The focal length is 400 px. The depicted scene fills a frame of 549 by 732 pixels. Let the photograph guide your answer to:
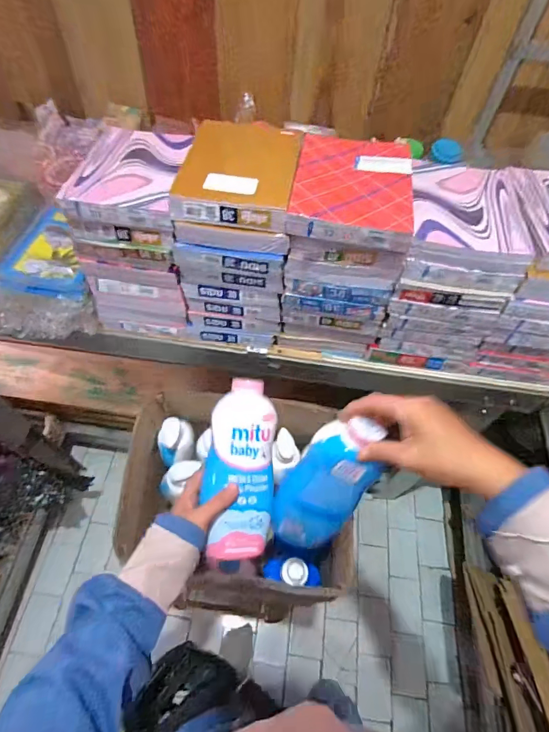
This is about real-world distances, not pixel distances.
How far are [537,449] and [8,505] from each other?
1232 mm

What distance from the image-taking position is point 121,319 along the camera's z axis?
71.6cm

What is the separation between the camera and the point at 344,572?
4.128 ft

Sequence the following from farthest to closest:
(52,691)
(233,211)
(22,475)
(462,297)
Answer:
(22,475) > (462,297) > (233,211) > (52,691)

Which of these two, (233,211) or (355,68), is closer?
(233,211)

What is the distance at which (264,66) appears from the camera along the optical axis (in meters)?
0.967

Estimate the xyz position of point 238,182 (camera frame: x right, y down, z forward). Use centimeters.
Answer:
(-5.0, -25.2, 55.3)

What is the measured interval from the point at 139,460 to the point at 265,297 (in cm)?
34.5

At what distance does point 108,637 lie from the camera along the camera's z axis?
0.350 m

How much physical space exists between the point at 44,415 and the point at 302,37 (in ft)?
3.864

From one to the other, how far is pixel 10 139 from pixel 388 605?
162.5 centimetres

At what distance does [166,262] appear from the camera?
61.3cm

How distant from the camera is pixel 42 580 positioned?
1.181 m

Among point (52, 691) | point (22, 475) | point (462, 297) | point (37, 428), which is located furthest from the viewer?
point (37, 428)

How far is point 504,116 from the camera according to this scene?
973 millimetres

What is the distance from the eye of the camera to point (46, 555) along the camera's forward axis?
119.8 cm

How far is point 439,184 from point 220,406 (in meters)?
0.468

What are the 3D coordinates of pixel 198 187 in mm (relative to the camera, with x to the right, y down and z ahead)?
(-104, -242, 547)

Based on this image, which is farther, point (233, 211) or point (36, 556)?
point (36, 556)

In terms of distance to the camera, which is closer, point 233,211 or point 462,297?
point 233,211

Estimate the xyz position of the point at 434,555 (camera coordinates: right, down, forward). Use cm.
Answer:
(50.5, 60.1, 128.4)

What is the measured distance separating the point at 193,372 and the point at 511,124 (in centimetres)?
109.7

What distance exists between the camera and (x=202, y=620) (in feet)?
3.757
